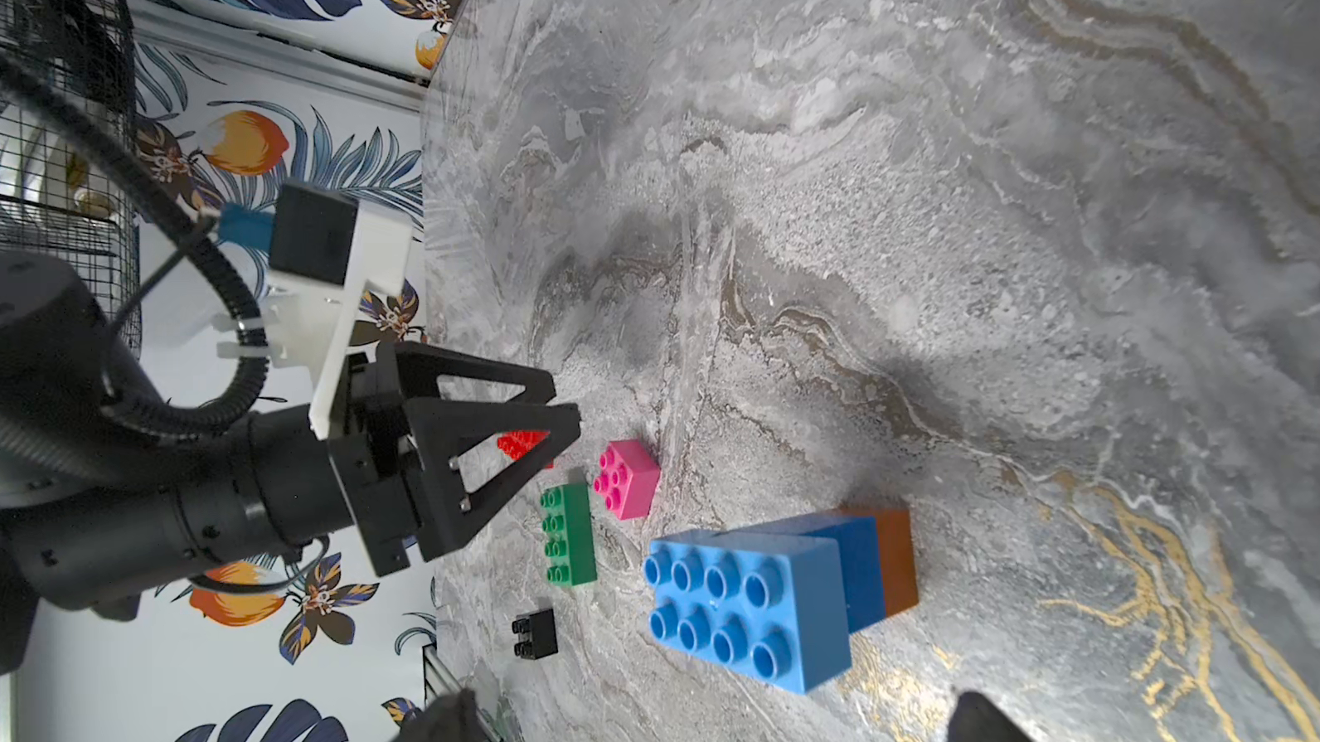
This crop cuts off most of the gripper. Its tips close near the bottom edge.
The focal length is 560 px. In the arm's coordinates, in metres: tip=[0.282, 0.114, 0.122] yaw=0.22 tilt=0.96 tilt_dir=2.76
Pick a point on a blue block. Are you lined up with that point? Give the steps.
Blue block: at (750, 606)
Going straight down, the gripper lands at: (1010, 595)
Error right in the picture ≈ -0.029 m
Error up in the picture ≈ 0.006 m
Picture right, in the arm's axes = (cos(yaw), sin(yaw)) = (cos(0.22), sin(0.22)) = (0.976, 0.218)
Picture up, in the arm's axes = (-sin(yaw), cos(yaw)) = (-0.218, 0.976)
Move = error right · picture right + error up · picture up = -0.029 · (0.976, 0.218) + 0.006 · (-0.218, 0.976) = (-0.030, 0.000) m
Target = tip + move = (0.282, 0.114) + (-0.030, 0.000) = (0.252, 0.114) m
Distance to move = √((-0.030)² + 0.000²) = 0.030 m
Lined up (within 0.02 m)? 0.030 ≥ 0.02, so no
